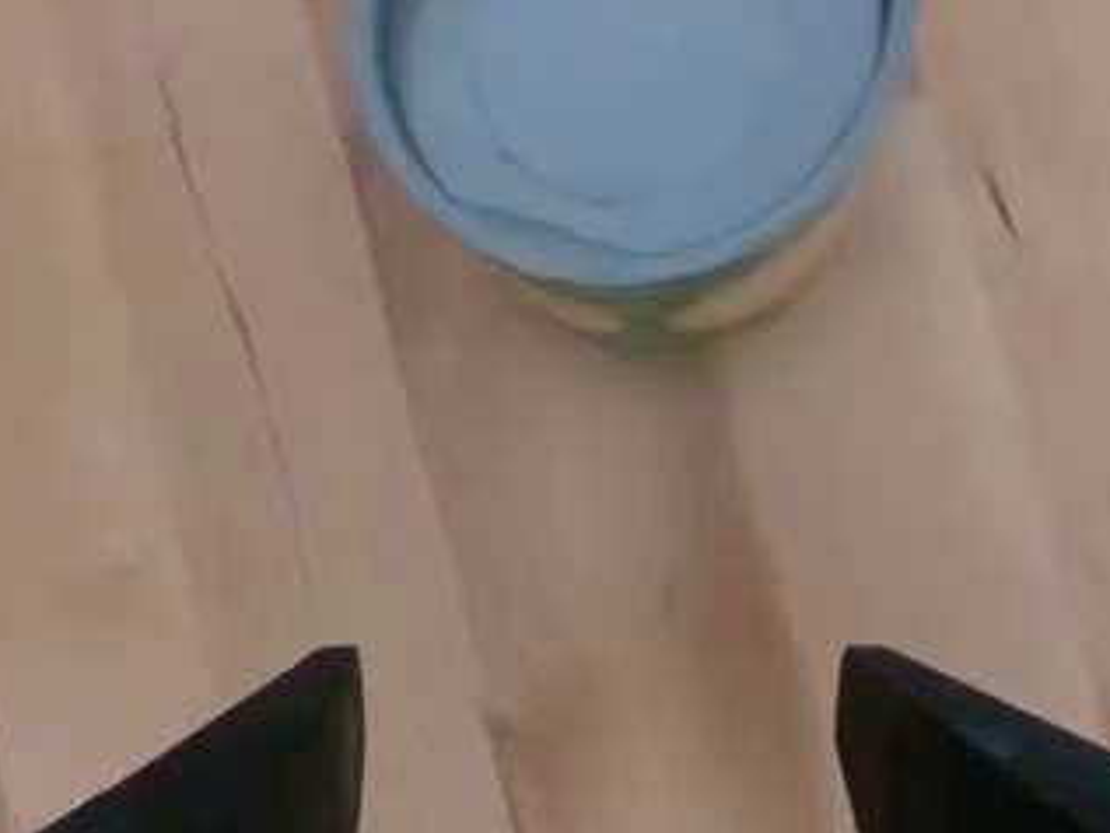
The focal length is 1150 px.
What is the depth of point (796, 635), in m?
0.18
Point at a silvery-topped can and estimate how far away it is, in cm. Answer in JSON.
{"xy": [632, 36], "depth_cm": 12.8}
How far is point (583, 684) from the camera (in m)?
0.18
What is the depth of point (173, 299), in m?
0.20
